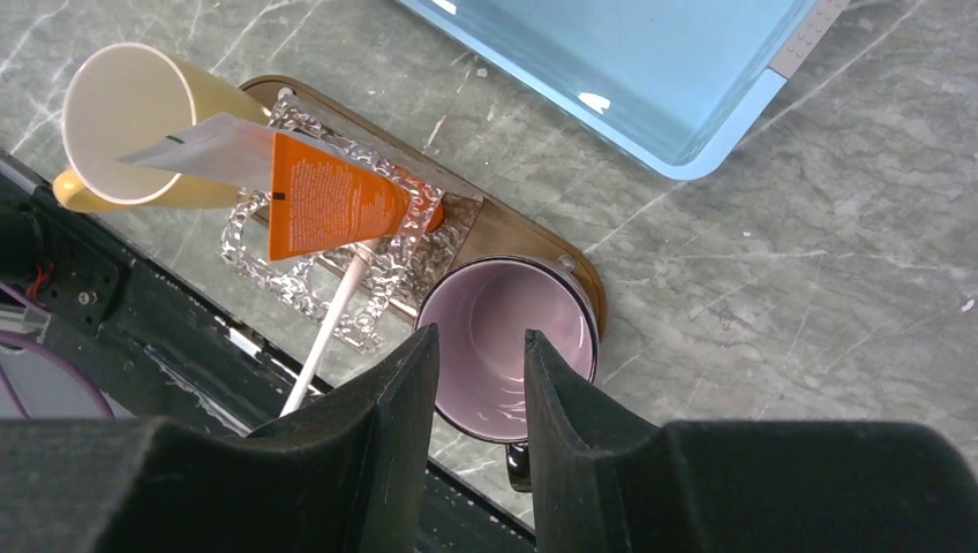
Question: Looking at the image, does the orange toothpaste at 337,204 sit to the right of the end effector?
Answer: nope

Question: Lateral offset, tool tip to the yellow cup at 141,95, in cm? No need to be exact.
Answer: left: 19 cm

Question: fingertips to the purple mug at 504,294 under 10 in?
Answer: yep

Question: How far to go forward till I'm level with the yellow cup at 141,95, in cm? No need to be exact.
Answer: 17 cm

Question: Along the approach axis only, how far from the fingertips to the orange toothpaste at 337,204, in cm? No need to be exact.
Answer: 8 cm

